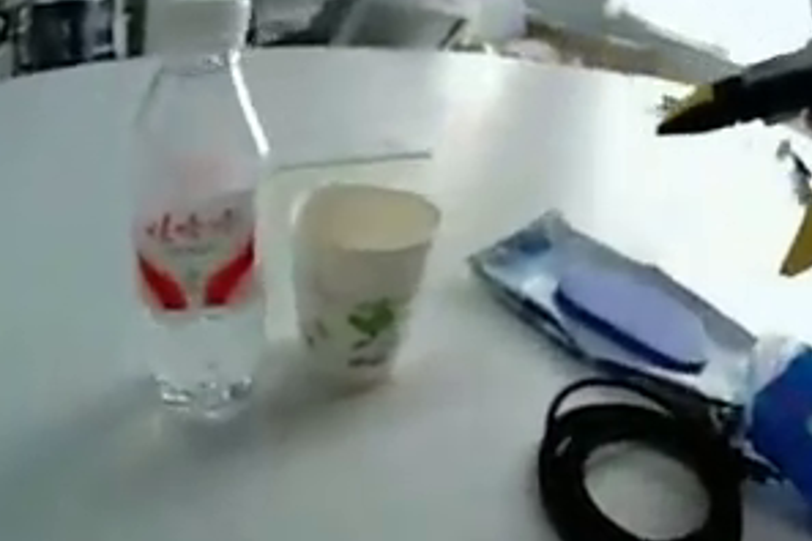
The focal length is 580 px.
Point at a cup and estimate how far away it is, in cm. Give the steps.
Pixel: (356, 228)
Endpoints: (320, 369), (378, 187)
Apparent size = √((378 − 320)² + (369 − 187)²) = 191 px
Real size ≈ 9.6 cm
Distance = focal length × real size ÷ apparent size = 580 × 9.6 ÷ 191 = 29.2 cm
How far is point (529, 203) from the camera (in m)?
0.523
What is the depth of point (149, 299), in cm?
19.7
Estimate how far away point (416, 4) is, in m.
1.453
